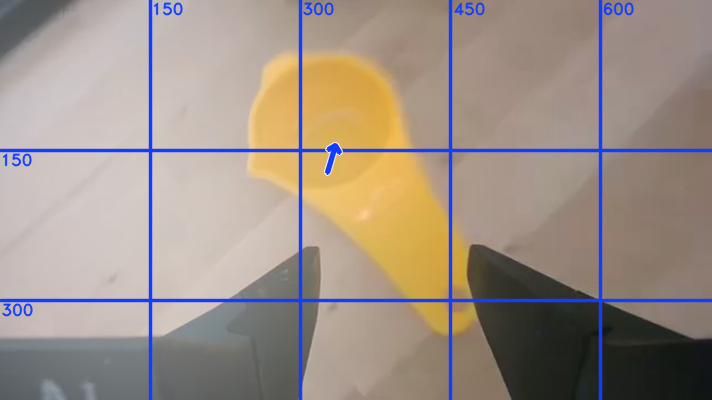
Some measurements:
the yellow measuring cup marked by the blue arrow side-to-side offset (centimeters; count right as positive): -2.2
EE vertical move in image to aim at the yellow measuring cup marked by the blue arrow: up
